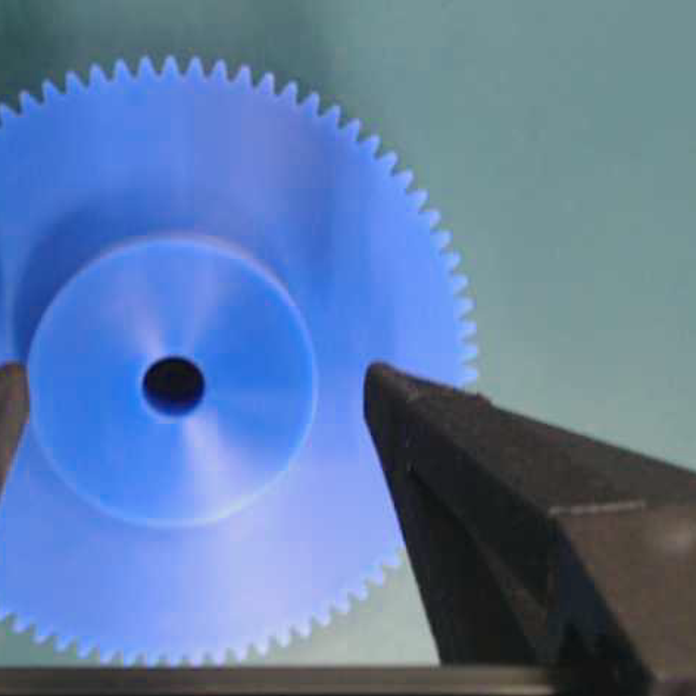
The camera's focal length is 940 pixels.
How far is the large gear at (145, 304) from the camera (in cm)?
19.9
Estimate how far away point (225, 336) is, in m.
0.185
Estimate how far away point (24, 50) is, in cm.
19.4
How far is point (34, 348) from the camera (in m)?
0.185
